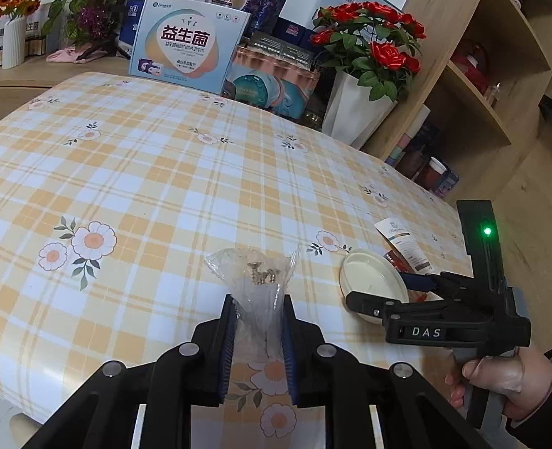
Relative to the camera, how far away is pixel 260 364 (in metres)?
0.161

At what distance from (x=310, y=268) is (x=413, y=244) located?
21.3cm

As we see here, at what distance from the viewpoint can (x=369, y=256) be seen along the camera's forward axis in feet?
0.952

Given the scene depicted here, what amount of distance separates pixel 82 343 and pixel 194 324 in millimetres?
82

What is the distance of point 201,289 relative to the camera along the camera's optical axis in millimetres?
184

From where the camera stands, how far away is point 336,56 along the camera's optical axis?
20.09 inches

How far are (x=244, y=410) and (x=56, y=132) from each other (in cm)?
37.8

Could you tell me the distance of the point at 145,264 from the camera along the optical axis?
17.7 cm

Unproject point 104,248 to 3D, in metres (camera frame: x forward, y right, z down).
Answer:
(0.168, -0.134, 0.018)

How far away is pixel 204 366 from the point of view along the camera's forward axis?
6.8 centimetres

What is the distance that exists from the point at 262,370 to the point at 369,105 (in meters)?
0.599

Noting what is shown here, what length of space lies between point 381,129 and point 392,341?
2.078 feet

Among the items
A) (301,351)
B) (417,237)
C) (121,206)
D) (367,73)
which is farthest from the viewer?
(367,73)

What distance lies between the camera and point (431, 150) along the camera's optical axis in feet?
2.897

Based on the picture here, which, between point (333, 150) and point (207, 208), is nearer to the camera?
point (207, 208)

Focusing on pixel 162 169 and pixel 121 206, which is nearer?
pixel 121 206

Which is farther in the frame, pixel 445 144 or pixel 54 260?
pixel 445 144

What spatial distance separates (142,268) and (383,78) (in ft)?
1.926

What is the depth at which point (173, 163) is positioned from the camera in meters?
0.275

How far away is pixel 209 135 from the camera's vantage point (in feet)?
1.159

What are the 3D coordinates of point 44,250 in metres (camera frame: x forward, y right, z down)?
(0.138, -0.181, 0.018)

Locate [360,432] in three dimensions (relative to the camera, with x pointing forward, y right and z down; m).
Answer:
(0.040, 0.020, 0.045)

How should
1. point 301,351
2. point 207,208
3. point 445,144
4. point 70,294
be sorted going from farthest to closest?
point 445,144 → point 207,208 → point 70,294 → point 301,351
